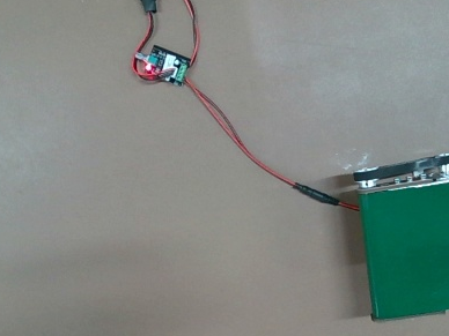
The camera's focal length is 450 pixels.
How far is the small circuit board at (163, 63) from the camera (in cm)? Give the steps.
Physical size ≈ 4.9 cm
Opposite edges: (148, 57), (185, 73)
Apparent size = √((185 - 148)² + (73 - 57)²) = 40 px
Depth = focal length × physical size / apparent size = 450 × 4.9 / 40 = 55.1 cm
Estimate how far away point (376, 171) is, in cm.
50.2
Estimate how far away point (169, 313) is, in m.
0.604
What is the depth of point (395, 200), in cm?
50.0
